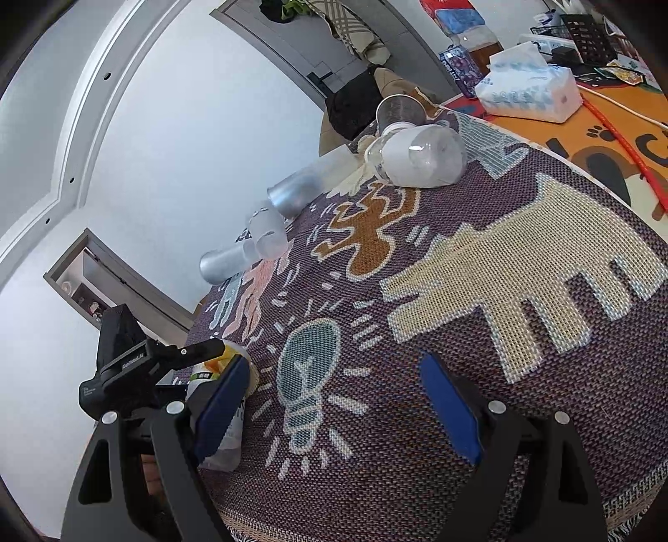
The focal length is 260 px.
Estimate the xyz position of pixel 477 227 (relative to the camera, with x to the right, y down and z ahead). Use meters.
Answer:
(0.110, -0.045, 0.171)

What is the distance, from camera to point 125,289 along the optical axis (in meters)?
2.263

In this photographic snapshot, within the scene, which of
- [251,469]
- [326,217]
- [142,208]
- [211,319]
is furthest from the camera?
[142,208]

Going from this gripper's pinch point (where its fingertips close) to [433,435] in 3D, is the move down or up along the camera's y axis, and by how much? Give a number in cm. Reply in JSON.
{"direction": "down", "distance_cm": 4.1}

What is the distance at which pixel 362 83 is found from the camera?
0.745 meters

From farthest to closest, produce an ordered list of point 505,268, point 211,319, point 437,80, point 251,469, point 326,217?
point 437,80, point 211,319, point 326,217, point 251,469, point 505,268

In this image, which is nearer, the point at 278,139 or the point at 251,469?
the point at 251,469

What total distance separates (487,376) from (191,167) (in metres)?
2.209

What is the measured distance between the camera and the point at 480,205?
18.1 cm

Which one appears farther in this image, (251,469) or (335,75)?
(335,75)

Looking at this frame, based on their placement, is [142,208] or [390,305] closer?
[390,305]

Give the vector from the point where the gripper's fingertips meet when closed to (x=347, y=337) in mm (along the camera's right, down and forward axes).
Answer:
(10, 5, 74)

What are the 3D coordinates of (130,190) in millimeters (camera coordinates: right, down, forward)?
(-1897, -891, 1713)

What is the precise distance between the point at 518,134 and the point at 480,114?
127mm

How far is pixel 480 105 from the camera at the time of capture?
11.99 inches

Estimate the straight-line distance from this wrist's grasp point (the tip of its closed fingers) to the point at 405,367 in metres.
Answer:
0.050

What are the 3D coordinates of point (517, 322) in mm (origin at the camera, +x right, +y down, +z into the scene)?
(100, 20, 112)

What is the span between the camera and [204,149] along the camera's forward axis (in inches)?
61.85

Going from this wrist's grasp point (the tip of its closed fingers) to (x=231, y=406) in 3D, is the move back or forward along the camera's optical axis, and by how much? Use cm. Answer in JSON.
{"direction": "back", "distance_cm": 3.7}

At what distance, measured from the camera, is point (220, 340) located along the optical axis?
21.7 centimetres

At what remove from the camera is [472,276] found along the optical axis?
5.97 inches

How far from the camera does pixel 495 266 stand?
0.466ft

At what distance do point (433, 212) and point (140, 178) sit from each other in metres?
2.481

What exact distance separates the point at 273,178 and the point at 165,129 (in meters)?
1.039

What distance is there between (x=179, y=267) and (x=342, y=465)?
2764 mm

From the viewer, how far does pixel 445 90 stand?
124.6 cm

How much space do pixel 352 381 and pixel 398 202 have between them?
0.669ft
